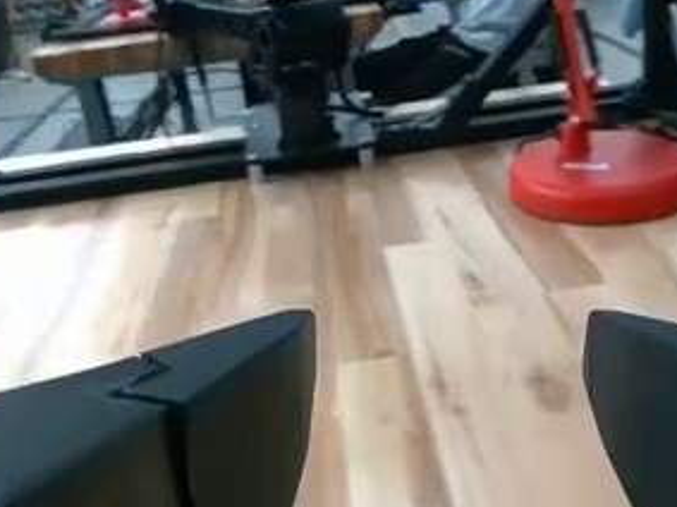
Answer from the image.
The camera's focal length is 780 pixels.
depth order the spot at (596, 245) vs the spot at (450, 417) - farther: spot at (596, 245)
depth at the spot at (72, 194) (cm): 78.2
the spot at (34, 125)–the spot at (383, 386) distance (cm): 394.9
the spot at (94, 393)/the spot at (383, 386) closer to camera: spot at (94, 393)
